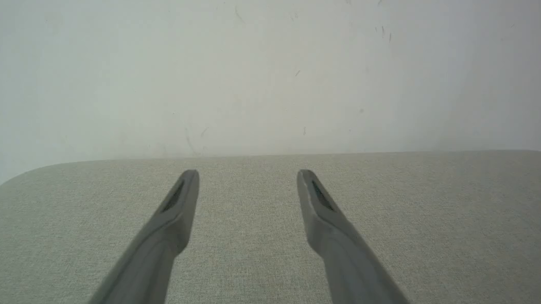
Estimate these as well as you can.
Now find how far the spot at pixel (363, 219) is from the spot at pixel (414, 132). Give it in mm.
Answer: 427
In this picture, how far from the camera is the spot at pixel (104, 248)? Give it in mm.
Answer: 247
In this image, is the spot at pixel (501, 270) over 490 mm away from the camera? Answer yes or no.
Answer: No.
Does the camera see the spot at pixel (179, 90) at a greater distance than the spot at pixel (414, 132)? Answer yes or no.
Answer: No.
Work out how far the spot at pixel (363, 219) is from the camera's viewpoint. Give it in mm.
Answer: 293
